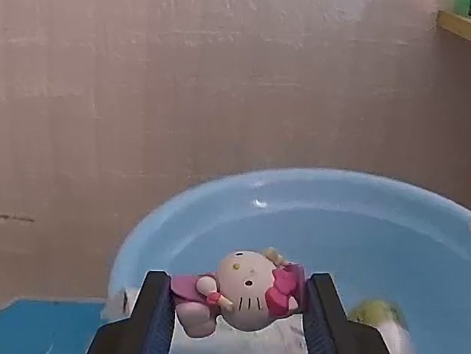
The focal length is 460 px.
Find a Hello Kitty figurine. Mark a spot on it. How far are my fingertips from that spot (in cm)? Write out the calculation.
Where the fingertips would meet: pixel (238, 288), depth ~ 13.1 cm
Hello Kitty figurine: pixel (250, 290), depth ~ 11.3 cm
Forward = object depth - fingertip depth = 11.3 - 13.1 = -1.8 cm
Right of the fingertips ~ 0.3 cm
Down from the fingertips ~ -0.4 cm
Distance = sqrt(forward**2 + right**2 + down**2) = sqrt((-1.8)**2 + 0.3**2 + (-0.4)**2) = 1.9 cm
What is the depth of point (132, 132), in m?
0.692
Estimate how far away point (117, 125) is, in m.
0.685
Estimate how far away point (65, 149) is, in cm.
69.9
